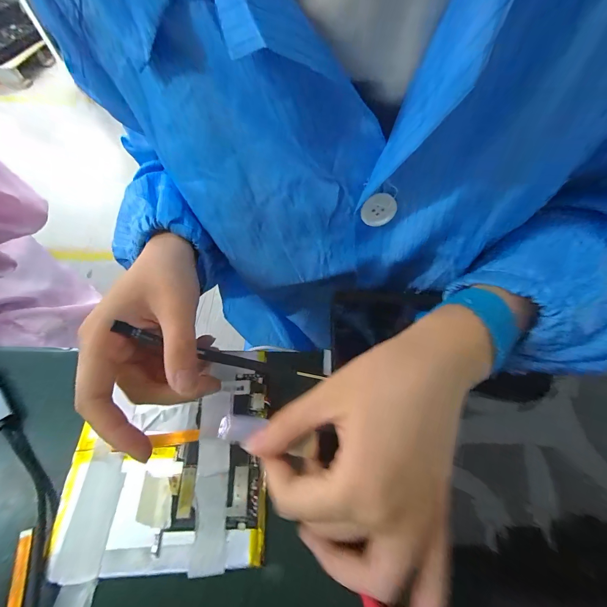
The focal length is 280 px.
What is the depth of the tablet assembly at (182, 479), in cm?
18.9
